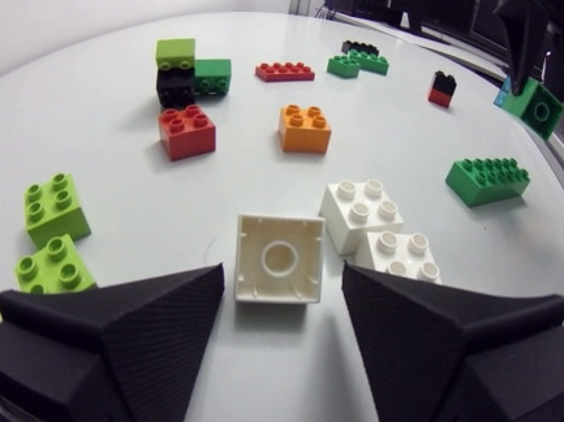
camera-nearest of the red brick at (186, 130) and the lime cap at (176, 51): red brick
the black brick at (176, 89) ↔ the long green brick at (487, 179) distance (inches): 9.8
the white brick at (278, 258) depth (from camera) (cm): 10.5
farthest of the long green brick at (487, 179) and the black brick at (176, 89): black brick
